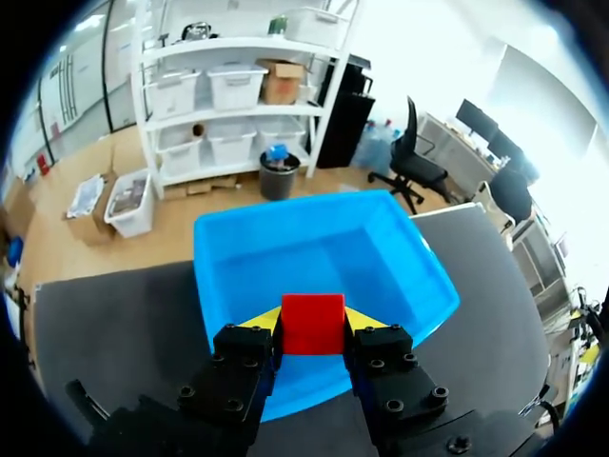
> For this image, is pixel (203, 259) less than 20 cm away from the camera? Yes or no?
Yes.
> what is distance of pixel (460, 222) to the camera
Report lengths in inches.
15.7 in.
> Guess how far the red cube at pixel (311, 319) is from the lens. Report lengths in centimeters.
10.8 cm.
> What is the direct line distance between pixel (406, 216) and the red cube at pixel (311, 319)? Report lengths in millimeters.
180 mm.
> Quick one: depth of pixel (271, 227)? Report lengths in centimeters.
20.5 cm.
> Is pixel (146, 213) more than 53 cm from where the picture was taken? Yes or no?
Yes.
